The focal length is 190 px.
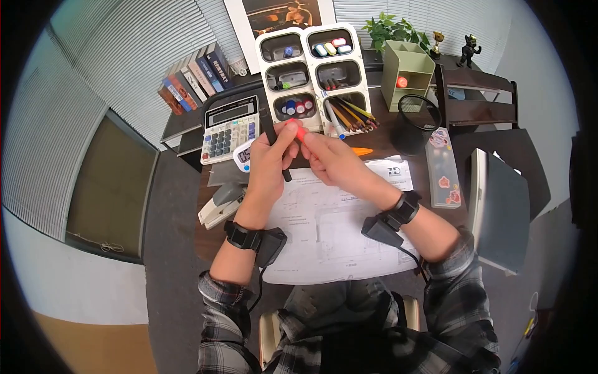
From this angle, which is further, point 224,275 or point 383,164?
point 383,164

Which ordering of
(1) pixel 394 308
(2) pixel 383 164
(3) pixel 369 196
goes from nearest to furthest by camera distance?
(3) pixel 369 196 < (2) pixel 383 164 < (1) pixel 394 308

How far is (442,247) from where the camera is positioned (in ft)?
0.682

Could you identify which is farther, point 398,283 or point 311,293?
point 398,283

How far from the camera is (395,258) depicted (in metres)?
0.271

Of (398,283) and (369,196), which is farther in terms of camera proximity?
(398,283)

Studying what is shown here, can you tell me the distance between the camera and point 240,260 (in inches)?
10.96

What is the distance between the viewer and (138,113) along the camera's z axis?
1.012 m

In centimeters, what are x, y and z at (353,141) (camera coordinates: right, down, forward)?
(12.4, -8.1, 37.2)

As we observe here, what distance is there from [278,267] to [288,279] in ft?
0.088

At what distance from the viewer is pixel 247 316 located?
284mm

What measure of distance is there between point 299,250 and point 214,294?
6.55 inches

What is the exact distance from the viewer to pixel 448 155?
1.001ft

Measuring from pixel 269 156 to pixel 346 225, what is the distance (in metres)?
0.167

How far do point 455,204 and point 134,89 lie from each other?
1.549m

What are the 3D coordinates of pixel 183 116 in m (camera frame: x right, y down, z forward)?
(-0.625, -0.364, 0.912)

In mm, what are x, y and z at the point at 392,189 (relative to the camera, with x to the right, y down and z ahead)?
(136, 12, 237)

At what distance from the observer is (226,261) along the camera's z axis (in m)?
0.273

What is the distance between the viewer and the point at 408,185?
30.6cm

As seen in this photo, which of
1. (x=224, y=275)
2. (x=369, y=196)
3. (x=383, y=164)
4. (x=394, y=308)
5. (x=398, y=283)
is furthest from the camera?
(x=398, y=283)

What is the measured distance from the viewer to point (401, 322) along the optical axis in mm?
363

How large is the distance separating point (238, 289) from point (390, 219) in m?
0.263

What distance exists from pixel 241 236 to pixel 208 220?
119 mm
